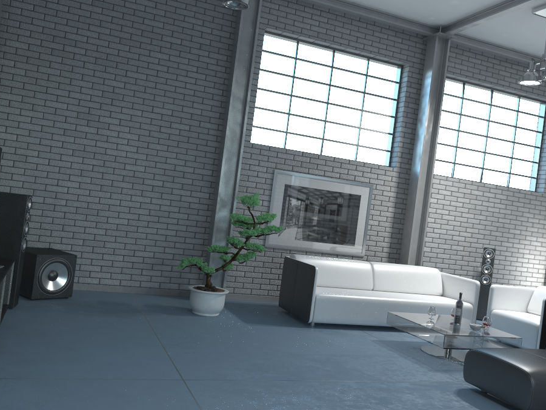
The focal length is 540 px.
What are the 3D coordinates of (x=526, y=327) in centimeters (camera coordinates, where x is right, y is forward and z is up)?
(271, 580, -131)

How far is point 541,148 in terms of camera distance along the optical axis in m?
8.82

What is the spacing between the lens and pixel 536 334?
18.7 feet

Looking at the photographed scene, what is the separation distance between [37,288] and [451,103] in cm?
628

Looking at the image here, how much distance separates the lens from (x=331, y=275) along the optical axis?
21.1 feet

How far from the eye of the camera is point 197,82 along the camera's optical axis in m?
6.56

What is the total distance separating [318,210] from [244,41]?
2372mm

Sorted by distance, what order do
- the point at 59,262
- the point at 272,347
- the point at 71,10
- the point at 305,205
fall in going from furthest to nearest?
the point at 305,205, the point at 71,10, the point at 59,262, the point at 272,347

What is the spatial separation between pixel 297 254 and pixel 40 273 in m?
2.86

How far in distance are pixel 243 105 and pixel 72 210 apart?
2355 millimetres

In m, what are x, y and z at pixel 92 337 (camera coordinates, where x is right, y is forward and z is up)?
(-1.45, 4.29, -1.06)

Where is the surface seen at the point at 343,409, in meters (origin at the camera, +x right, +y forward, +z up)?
(0.45, 3.42, -1.30)

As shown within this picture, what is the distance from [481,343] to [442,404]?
53.8 inches

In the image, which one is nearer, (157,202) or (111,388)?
(111,388)

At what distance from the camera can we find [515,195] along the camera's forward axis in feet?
27.8

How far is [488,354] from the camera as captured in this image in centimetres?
407

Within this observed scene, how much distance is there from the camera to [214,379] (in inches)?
144

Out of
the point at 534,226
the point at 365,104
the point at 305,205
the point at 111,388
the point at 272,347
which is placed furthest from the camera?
the point at 534,226

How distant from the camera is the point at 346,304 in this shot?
5.86m

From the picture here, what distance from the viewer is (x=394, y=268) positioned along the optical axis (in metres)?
6.82

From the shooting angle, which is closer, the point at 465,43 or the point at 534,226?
the point at 465,43

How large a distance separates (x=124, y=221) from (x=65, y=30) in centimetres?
225

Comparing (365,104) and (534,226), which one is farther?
(534,226)
